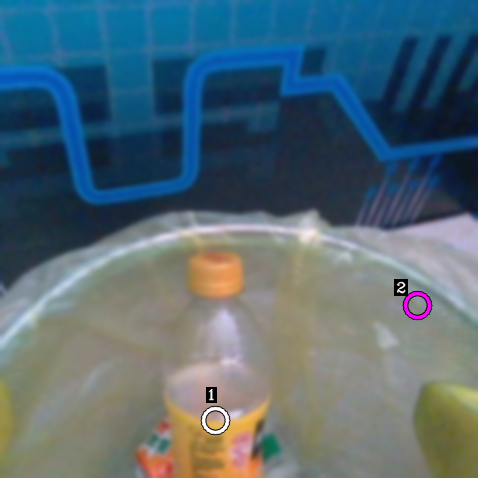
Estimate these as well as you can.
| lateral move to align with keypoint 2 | right 11.0cm |
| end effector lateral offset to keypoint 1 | right 0.2cm |
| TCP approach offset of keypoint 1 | 8.7cm |
